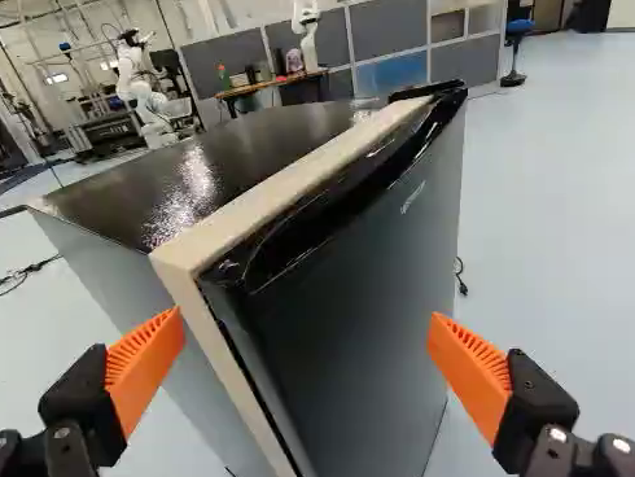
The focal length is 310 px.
> Estimate depth: the fridge door at column 355, row 301. Use feet. Answer in a sentence.
Looking through the camera, the fridge door at column 355, row 301 is about 0.9 ft away.
> Tell which is farther away: the spot at column 228, row 114 or the spot at column 560, row 230. Answer in a sentence.
Seen from the camera, of the spot at column 228, row 114 and the spot at column 560, row 230 the further one is the spot at column 228, row 114.
> Seen from the camera, which is farther off, the spot at column 303, row 40 or the spot at column 434, row 20? Answer in a sentence.
From the camera's viewpoint, the farther of the spot at column 303, row 40 and the spot at column 434, row 20 is the spot at column 434, row 20.
> please estimate depth for the spot at column 495, row 241
Use feet. Answer in a sentence.
The spot at column 495, row 241 has a depth from the camera of 4.7 ft.
> Camera-to-spot at column 171, row 228 range (feet)? Answer in a sentence.
The camera's distance to the spot at column 171, row 228 comes out to 0.7 ft.
> Kindly provide the distance between the fridge door at column 355, row 301 and the spot at column 495, row 241. Use feet. Answer in a sentence.
The real-world distance between the fridge door at column 355, row 301 and the spot at column 495, row 241 is approximately 4.6 ft.
> Please tell me the depth of the spot at column 574, row 219 as seen from the camera. Use feet. Answer in a sentence.
The spot at column 574, row 219 appears at a camera distance of 4.8 ft.
